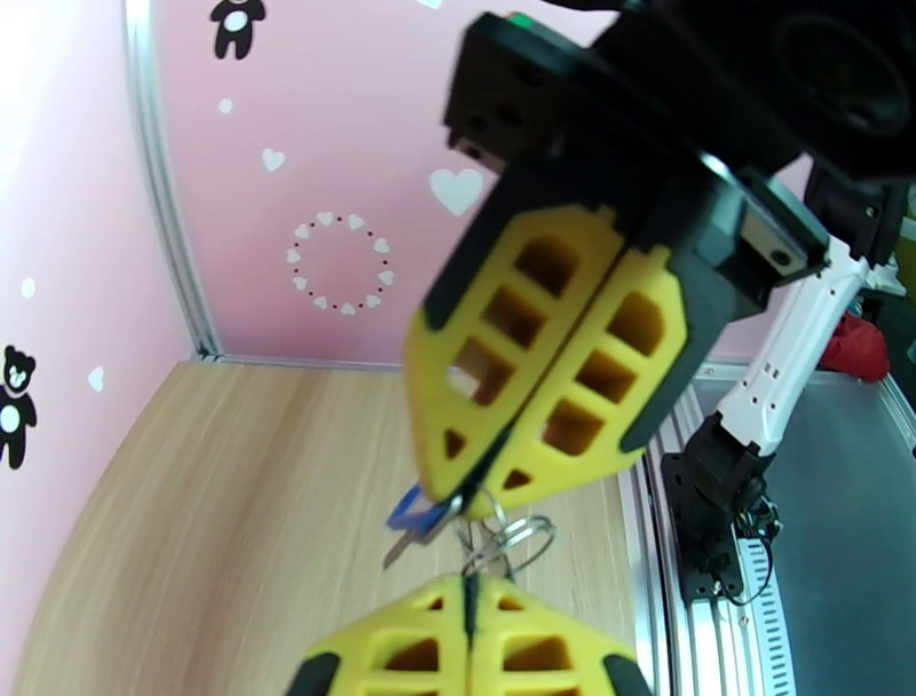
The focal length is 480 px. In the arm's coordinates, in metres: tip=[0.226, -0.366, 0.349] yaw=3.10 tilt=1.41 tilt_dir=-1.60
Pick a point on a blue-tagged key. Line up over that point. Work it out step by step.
Blue-tagged key: pixel (410, 512)
Spot straight below the gripper: below the picture
Offset right in the picture: about -0.016 m
Offset up in the picture: about 0.022 m
Picture right, in the arm's axes = (cos(yaw), sin(yaw)) = (cos(3.10), sin(3.10)) = (-0.999, 0.042)
Picture up, in the arm's axes = (-sin(yaw), cos(yaw)) = (-0.042, -0.999)
Move = offset right * picture right + offset up * picture up = -0.016 * (-0.999, 0.042) + 0.022 * (-0.042, -0.999) = (0.015, -0.023) m
Target = tip + move = (0.226, -0.366) + (0.015, -0.023) = (0.241, -0.389) m
Distance to move = sqrt(0.015^2 + (-0.023)^2) = 0.027 m
Lined up already (within 0.02 m)? 0.027 >= 0.02, so no
